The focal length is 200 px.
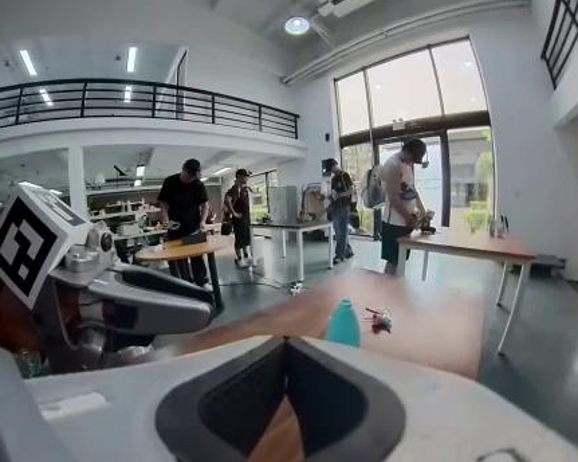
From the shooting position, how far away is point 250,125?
4221mm

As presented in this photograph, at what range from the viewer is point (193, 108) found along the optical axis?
11.259 feet

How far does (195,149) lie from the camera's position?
364.2 centimetres

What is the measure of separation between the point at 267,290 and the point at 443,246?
6.170 ft

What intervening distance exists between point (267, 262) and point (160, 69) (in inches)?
188.69

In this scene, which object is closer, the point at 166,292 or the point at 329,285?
the point at 166,292

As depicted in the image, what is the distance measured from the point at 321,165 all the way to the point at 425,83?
2.88 m

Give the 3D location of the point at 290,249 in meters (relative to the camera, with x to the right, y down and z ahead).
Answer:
(0.025, 0.330, 3.660)

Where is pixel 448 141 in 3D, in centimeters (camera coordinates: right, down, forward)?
(295.5, -166.0, 302.7)

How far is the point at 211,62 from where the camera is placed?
11.277 ft

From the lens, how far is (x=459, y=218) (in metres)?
3.12

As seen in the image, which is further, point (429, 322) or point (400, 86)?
point (400, 86)

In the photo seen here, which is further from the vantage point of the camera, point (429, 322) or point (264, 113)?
point (264, 113)

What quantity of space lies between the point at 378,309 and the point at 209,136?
4040 millimetres

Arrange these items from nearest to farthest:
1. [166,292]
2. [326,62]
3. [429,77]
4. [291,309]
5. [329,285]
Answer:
[166,292]
[291,309]
[329,285]
[429,77]
[326,62]

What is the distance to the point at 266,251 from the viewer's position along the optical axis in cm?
401.1

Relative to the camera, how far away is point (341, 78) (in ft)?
13.62

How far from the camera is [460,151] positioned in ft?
9.54

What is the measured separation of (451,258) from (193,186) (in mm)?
3944

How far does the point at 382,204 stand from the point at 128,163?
14.770 ft

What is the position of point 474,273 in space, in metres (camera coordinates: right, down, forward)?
(2.640, 0.594, 2.274)

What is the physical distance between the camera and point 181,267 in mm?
1939

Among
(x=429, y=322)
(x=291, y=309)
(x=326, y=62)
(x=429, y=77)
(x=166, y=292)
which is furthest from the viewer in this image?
(x=326, y=62)
